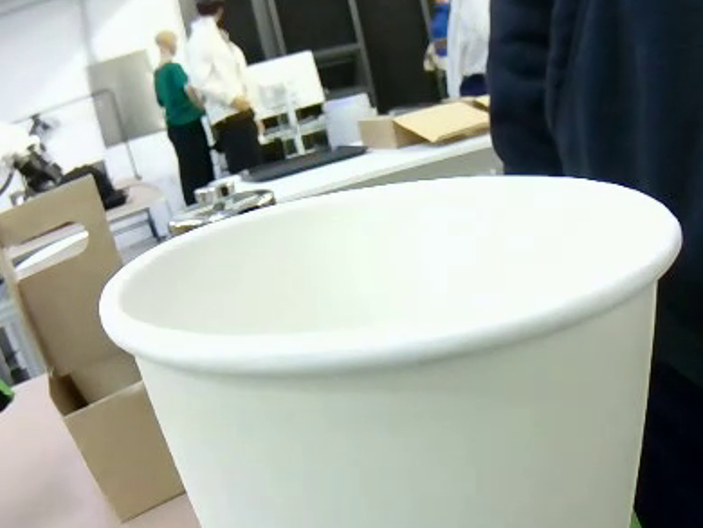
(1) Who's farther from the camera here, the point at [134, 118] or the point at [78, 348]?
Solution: point at [134, 118]
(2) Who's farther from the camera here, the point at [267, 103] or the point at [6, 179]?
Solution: point at [267, 103]
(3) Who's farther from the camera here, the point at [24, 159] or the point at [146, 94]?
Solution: point at [146, 94]
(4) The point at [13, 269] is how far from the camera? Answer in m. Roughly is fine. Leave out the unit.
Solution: 0.4
